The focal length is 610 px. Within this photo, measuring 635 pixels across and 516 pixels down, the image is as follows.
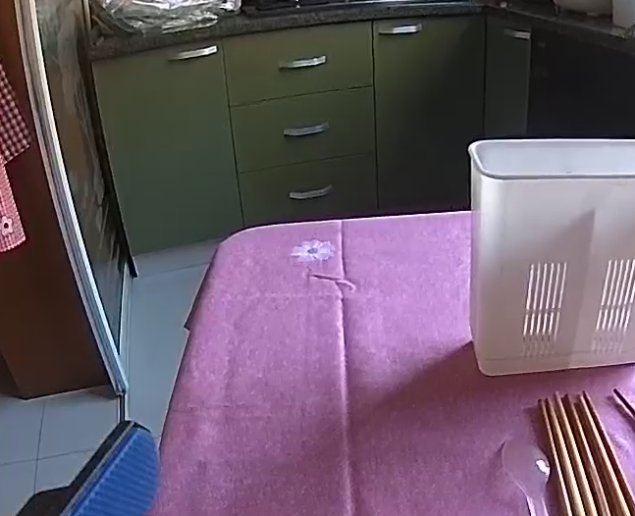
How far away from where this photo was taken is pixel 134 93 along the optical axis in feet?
5.661

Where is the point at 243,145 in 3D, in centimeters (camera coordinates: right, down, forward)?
(-23.8, -35.4, 189.0)

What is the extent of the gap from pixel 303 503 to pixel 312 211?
1756mm

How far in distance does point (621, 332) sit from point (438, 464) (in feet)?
0.537

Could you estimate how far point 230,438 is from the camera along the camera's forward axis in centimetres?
39.0

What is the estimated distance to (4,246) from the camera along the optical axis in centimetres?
115.4

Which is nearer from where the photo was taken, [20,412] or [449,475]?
[449,475]

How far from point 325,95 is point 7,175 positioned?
1032mm

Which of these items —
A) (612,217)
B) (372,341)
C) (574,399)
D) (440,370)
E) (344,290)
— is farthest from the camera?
(344,290)

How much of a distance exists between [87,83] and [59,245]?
2.206 ft

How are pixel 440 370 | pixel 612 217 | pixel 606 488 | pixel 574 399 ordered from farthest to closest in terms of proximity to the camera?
pixel 440 370 > pixel 574 399 > pixel 612 217 > pixel 606 488

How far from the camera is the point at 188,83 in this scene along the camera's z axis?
1.749 metres

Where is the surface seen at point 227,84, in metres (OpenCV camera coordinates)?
(-0.285, -0.524, 1.781)

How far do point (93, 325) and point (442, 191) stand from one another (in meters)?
1.312

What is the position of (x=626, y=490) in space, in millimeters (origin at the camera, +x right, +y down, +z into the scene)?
(179, 140, 304)

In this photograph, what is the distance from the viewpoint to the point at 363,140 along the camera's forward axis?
1973 mm

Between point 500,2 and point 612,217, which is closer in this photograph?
point 612,217

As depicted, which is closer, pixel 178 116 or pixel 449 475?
pixel 449 475

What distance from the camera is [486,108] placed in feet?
6.463

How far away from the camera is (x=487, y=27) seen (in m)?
1.840

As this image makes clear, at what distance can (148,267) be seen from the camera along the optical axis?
2.042 metres

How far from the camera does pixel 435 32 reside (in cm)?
183.2

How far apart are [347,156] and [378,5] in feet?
1.673
